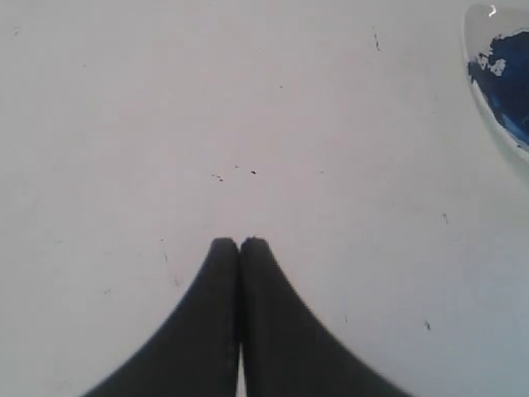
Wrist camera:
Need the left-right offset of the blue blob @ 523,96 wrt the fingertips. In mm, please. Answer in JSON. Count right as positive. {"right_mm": 216}
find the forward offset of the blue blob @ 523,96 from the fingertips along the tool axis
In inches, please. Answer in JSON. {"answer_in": 10.5}
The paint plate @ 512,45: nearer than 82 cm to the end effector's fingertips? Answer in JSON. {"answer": true}
